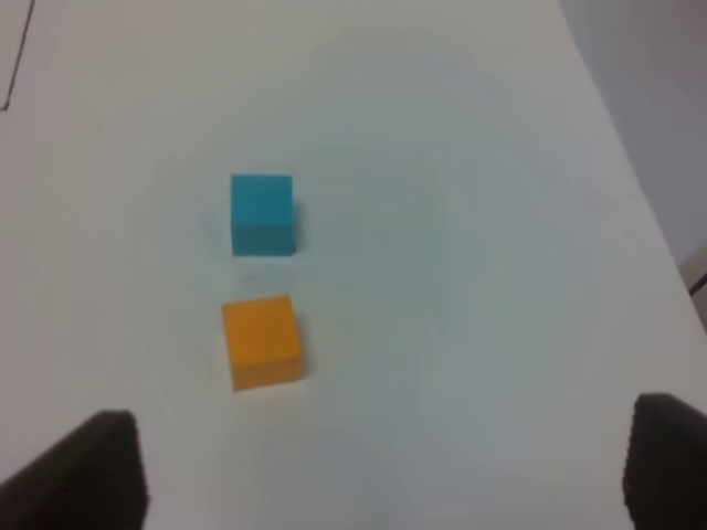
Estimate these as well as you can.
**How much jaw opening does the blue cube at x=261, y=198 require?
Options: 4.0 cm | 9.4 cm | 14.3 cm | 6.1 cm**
4.0 cm

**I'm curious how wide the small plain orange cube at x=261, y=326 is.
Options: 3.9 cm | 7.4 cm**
3.9 cm

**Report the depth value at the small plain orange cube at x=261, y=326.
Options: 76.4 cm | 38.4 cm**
38.4 cm

